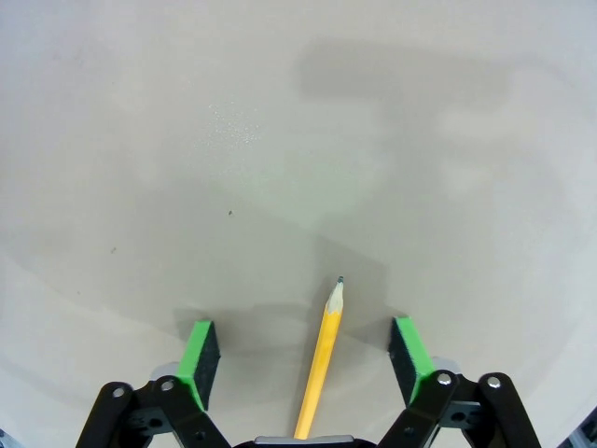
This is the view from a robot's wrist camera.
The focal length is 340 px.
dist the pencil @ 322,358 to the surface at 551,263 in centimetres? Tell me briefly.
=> Straight line: 12.4 cm.
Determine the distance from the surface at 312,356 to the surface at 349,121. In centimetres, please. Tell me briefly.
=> Estimated: 10.9 cm.
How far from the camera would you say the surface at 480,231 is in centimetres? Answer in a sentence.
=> It's 13.1 cm away.
